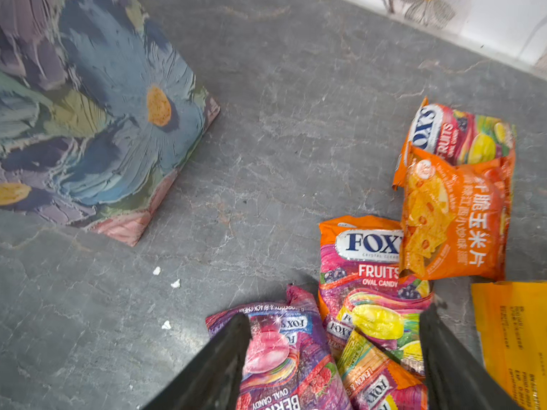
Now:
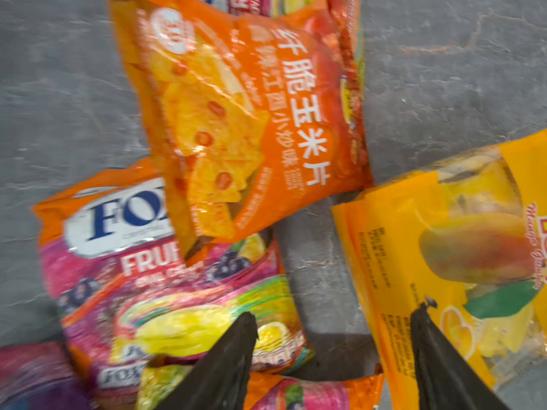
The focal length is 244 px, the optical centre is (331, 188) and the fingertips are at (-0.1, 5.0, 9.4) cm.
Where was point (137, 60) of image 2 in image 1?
[403, 177]
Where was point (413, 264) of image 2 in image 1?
[542, 341]
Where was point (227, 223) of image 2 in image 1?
[422, 267]
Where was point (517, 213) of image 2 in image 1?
out of view
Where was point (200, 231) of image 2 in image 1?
[408, 266]
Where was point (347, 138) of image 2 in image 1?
[498, 243]
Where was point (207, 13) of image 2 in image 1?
[443, 165]
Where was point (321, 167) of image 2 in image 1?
[480, 256]
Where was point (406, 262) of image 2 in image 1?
[537, 337]
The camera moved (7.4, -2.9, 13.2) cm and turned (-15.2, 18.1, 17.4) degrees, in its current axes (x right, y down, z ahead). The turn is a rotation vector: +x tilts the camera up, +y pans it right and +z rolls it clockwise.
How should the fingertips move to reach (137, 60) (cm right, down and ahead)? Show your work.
Match in image 1: (403, 177)
Lens distortion: small
Corrected for the turn = (403, 177) rotated by (15.2, -18.1, -17.4) degrees = (310, 102)
Parallax in x = 310 − 137 = 173 px
Pixels from centre = 310 − 331 = -21 px
Depth = (focal length × move right − pixels from centre × move ahead) ÷ parallax = (244 × 7.4 − (-21) × 13.2) ÷ 173 = (1805.6 − (-277.2)) ÷ 173 = 2082.8 ÷ 173 = 12.0 cm
Right of the camera ≈ -9.6 cm
Down from the camera ≈ -6.0 cm
Offset = (right, down, depth) − fingertips = (-9.6, -6.0, 12.0) − (-0.1, 5.0, 9.4) = (-9.5, -11.0, 2.6) cm
Between the fingers? no
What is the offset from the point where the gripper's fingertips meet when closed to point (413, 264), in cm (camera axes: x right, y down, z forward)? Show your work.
Match in image 1: (542, 341)
Lens distortion: small, but non-square pixels can throw off triangulation
Depth by eye ≈ 13.6 cm
Right of the camera ≈ 4.6 cm
Down from the camera ≈ 4.0 cm
Offset = (right, down, depth) − fingertips = (4.6, 4.0, 13.6) − (-0.1, 5.0, 9.4) = (4.7, -1.0, 4.2) cm
Between the fingers? no
